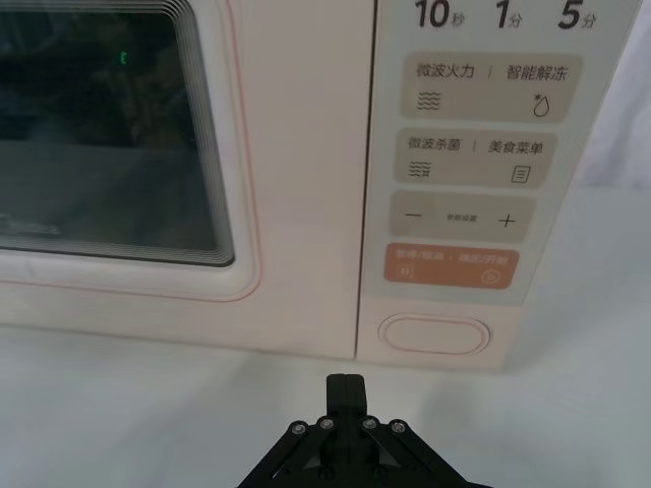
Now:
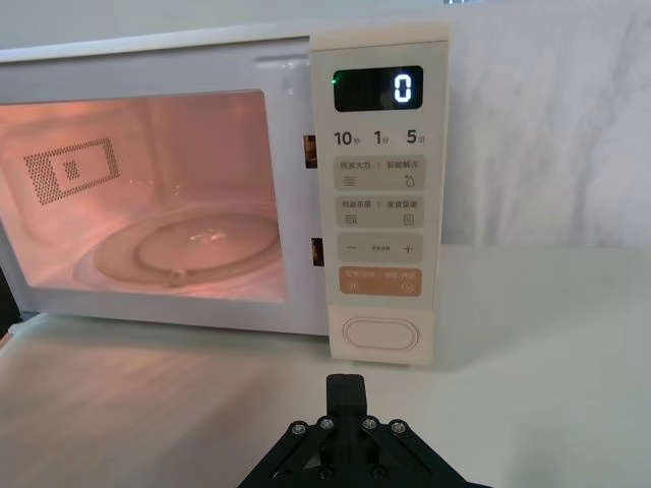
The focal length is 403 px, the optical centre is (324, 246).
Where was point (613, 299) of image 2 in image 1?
out of view
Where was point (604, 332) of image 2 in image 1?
out of view
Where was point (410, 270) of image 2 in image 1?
[501, 253]
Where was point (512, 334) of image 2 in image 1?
[578, 315]
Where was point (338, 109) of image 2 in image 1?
out of view
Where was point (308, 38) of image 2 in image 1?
out of view
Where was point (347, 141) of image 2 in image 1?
[439, 20]
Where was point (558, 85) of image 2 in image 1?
out of view
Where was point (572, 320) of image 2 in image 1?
[646, 293]
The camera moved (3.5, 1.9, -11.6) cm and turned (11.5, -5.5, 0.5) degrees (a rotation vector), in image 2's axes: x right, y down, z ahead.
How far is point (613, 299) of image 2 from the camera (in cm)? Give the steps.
In image 1: out of view, so can't triangulate
Depth by eye ≈ 40.6 cm
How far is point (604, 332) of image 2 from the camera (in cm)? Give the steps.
In image 1: out of view, so can't triangulate
Depth by eye ≈ 35.8 cm
